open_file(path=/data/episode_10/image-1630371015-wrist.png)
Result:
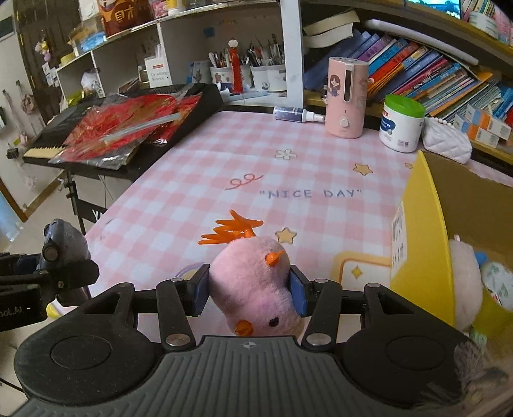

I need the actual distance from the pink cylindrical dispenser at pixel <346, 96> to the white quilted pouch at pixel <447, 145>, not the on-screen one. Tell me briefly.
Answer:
~9.8 in
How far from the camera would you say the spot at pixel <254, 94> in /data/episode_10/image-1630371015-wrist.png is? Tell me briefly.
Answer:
Somewhere near 26.5 in.
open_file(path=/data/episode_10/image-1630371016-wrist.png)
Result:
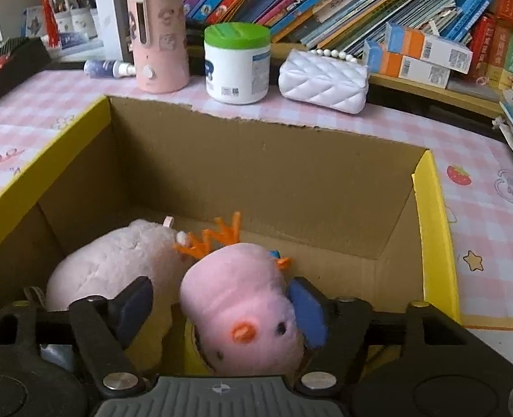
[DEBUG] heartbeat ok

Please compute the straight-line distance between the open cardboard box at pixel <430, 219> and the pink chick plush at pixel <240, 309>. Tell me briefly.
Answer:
Looks like 4.6 in.
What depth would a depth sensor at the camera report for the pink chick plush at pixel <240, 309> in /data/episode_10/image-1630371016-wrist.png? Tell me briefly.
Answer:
Estimated at 4.8 in.
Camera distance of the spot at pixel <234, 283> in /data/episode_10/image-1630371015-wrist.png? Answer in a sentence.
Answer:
I'd estimate 4.4 in.
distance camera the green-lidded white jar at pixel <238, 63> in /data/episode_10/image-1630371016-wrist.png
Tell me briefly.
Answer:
16.3 in or so.
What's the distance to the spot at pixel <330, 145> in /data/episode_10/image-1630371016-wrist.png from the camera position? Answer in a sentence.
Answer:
The depth is 8.4 in.
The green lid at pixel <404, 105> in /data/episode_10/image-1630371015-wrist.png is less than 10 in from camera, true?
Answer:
no
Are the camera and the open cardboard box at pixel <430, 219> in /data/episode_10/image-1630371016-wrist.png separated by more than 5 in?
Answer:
yes
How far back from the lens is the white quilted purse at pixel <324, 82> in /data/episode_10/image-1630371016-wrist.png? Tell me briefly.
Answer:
Roughly 16.7 in.
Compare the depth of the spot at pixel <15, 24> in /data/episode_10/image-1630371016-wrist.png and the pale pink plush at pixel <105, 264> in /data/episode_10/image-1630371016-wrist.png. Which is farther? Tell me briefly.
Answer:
The spot at pixel <15, 24> in /data/episode_10/image-1630371016-wrist.png, by depth.
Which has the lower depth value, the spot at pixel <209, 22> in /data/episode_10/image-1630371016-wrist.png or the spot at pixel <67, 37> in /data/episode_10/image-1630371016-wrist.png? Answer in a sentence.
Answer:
It's the spot at pixel <209, 22> in /data/episode_10/image-1630371016-wrist.png.
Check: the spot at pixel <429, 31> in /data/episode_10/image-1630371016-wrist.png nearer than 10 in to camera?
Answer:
no
